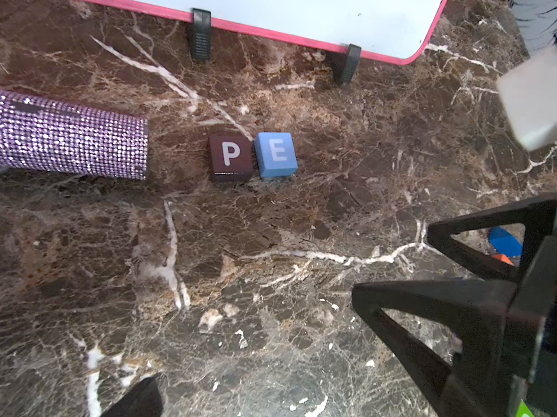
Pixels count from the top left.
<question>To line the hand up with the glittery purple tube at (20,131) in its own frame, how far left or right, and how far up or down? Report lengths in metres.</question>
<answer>It's 0.142 metres to the left and 0.063 metres up.</answer>
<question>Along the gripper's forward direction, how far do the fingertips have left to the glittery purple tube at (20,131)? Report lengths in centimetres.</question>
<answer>8.9 centimetres in the pointing direction.</answer>
